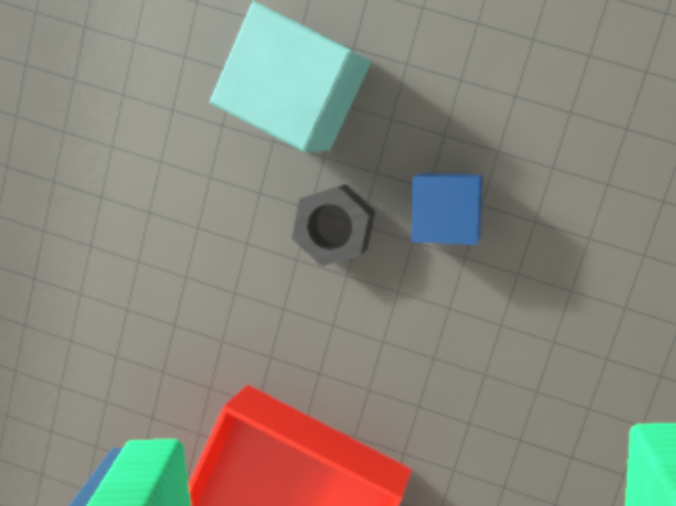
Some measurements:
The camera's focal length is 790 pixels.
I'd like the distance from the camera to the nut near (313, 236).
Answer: Roughly 43.3 cm.
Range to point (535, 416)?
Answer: Point (535, 416) sits about 43.3 cm away.
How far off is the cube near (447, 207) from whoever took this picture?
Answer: 39.4 cm or so.
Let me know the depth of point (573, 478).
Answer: That's 43.3 cm.
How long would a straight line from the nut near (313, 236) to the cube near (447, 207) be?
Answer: Looks like 8.0 cm.
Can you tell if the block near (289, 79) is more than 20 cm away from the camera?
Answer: Yes
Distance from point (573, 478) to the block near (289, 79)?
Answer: 26.7 cm
